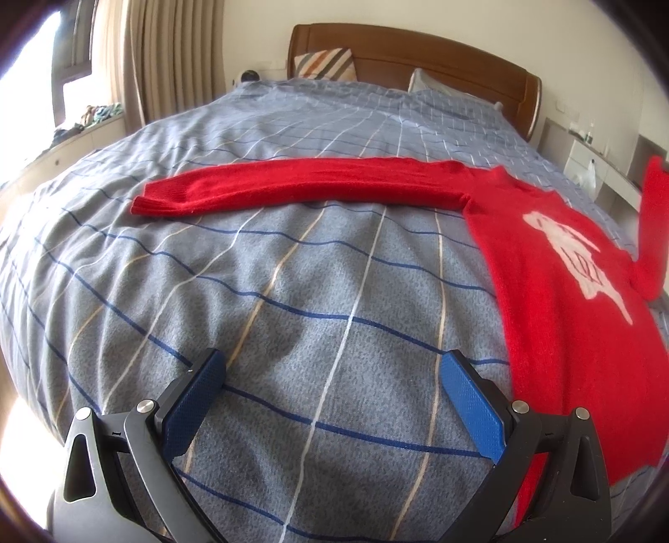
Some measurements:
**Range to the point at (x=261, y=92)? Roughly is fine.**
84 centimetres.

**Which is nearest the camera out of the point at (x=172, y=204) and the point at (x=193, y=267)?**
The point at (x=193, y=267).

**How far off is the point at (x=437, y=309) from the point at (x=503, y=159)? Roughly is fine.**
56 centimetres.

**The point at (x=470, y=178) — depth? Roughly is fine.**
31 centimetres.

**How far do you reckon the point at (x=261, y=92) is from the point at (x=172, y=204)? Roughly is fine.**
96 centimetres.

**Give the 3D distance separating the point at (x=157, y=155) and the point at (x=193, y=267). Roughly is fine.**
31 centimetres.

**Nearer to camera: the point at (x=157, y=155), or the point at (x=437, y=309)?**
The point at (x=437, y=309).

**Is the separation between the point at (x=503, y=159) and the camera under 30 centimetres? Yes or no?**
No.

